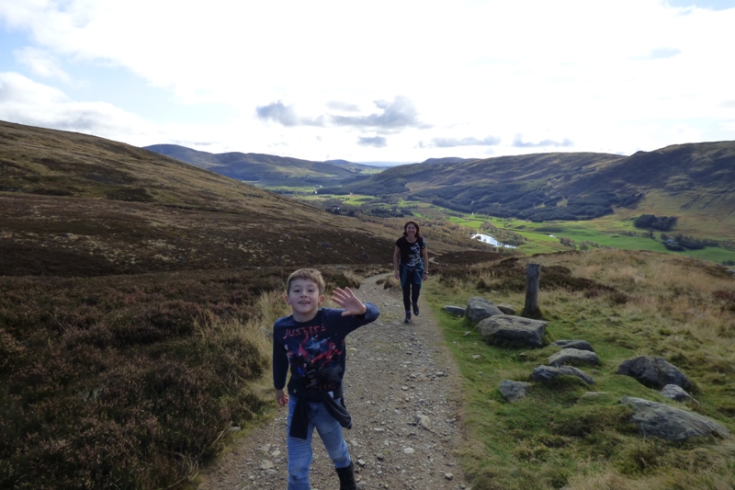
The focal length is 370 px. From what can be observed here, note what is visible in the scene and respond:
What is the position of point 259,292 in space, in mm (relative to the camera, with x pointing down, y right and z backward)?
(1942, -4388, -15062)

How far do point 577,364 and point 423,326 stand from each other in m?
4.84

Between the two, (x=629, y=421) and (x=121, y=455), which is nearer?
(x=121, y=455)

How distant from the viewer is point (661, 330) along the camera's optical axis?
1167 centimetres

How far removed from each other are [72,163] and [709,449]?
88.7 m

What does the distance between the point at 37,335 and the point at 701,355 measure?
1540 centimetres

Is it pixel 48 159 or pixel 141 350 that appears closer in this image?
pixel 141 350

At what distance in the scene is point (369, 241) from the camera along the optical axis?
54.5 metres

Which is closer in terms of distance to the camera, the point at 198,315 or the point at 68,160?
the point at 198,315

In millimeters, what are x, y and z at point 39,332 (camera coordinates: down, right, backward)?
(1874, -7054, -7957)

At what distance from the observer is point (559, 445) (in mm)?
5512

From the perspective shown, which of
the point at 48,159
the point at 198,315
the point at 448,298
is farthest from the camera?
the point at 48,159

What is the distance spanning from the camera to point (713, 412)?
257 inches

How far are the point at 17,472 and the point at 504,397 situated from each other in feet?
23.7

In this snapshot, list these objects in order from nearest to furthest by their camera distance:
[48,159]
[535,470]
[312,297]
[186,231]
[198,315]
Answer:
[312,297], [535,470], [198,315], [186,231], [48,159]

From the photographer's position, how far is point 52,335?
8.03 meters

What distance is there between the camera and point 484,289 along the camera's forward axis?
18.6 metres

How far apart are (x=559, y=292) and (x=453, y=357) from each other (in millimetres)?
9936

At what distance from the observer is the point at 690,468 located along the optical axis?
420cm

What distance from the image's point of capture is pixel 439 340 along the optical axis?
11.1 meters

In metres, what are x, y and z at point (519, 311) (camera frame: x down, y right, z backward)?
(2.50, 5.75, -14.01)

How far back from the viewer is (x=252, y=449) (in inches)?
221

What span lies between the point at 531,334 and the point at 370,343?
4.50m
